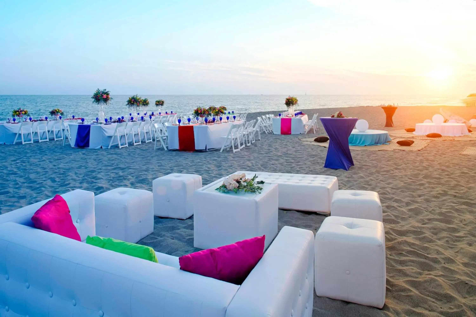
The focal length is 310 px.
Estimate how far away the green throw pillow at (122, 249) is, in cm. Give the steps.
Opposite edges: (86, 237), (156, 255)
Physical size ≈ 37.6 cm
Size in the image = sqrt((156 - 86)^2 + (255 - 237)^2) = 72 px
Depth = focal length * physical size / size in the image = 310 * 37.6 / 72 = 161.9 cm
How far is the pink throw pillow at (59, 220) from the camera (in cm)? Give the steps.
Opposite edges: (56, 194), (74, 239)
Physical size ≈ 30.2 cm
Size in the image = sqrt((74 - 56)^2 + (239 - 194)^2) = 48 px
Depth = focal length * physical size / size in the image = 310 * 30.2 / 48 = 195.0 cm
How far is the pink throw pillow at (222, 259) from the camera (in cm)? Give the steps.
Opposite edges: (180, 269), (264, 248)
Physical size ≈ 38.0 cm
Size in the image = sqrt((264 - 180)^2 + (269 - 248)^2) = 87 px
Depth = focal length * physical size / size in the image = 310 * 38.0 / 87 = 135.4 cm
